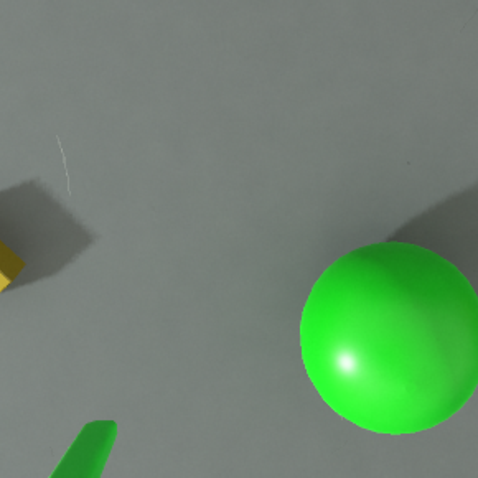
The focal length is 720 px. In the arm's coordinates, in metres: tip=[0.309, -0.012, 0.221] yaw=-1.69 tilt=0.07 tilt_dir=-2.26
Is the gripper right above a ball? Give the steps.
Ball: pixel (394, 338)
Spot straight below the gripper: (287, 212)
Offset right in the image ≈ 0.032 m
Offset up in the image ≈ -0.020 m
Image right, in the arm's axes = (cos(yaw), sin(yaw)) = (cos(-1.69), sin(-1.69)) = (-0.119, -0.993)
Image up, in the arm's axes = (-sin(yaw), cos(yaw)) = (0.993, -0.119)
Move = offset right × image right + offset up × image up = 0.032 × (-0.119, -0.993) + (-0.020) × (0.993, -0.119) = (-0.024, -0.029) m
Goal = tip + move = (0.309, -0.012) + (-0.024, -0.029) = (0.285, -0.041) m
Length of the move = √((-0.024)² + (-0.029)²) = 0.038 m
Lined up (within 0.02 m)? 0.038 ≥ 0.02, so no
